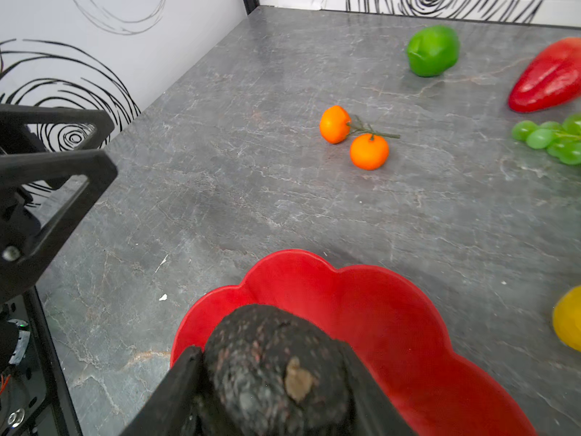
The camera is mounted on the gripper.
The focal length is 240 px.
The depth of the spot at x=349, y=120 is 32.3cm.
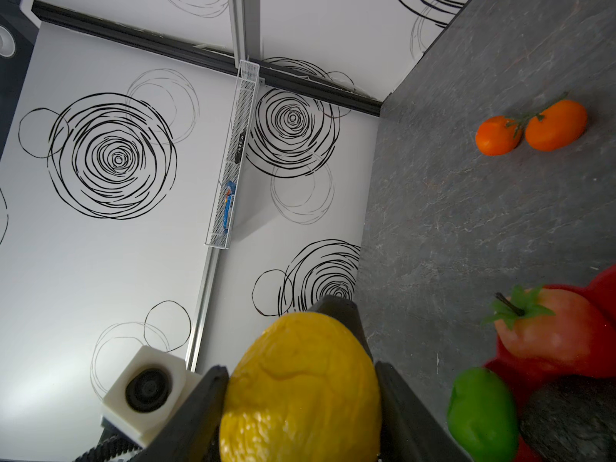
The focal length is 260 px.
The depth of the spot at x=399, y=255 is 51.2cm.
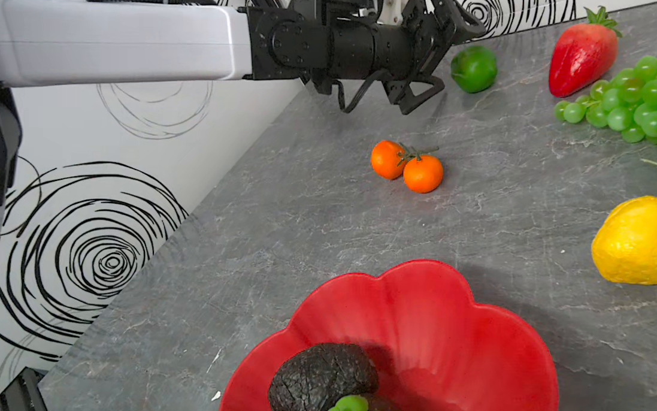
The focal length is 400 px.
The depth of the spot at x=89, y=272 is 72.9cm.
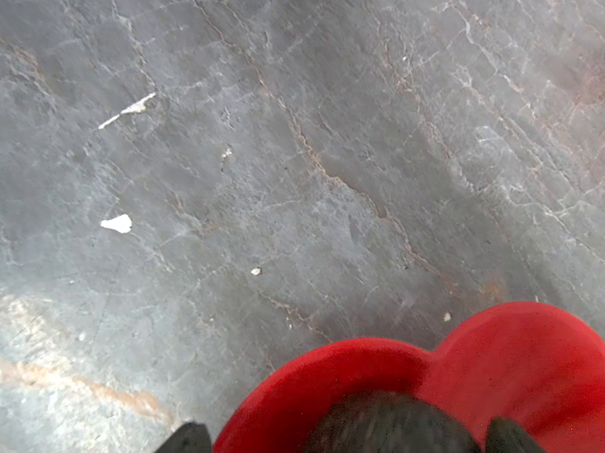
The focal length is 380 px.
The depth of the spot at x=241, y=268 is 16.4cm.
